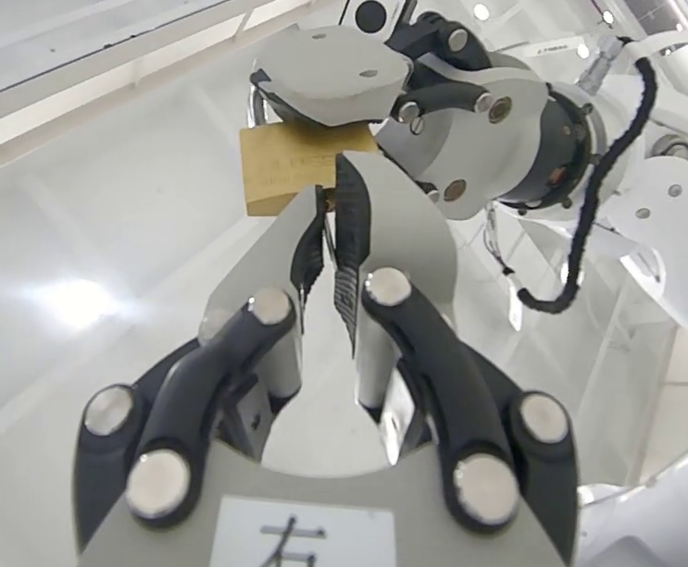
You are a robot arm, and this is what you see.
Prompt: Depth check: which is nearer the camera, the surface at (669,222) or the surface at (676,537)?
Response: The surface at (669,222).

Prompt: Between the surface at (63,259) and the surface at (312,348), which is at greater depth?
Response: The surface at (312,348).

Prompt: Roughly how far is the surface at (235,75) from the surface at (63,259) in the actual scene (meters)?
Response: 1.68 m.

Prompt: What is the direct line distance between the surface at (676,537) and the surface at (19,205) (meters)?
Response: 2.67 m.

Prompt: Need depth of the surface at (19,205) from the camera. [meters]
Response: 2.14 m.

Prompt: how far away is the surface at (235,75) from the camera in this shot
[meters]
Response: 2.90 m.

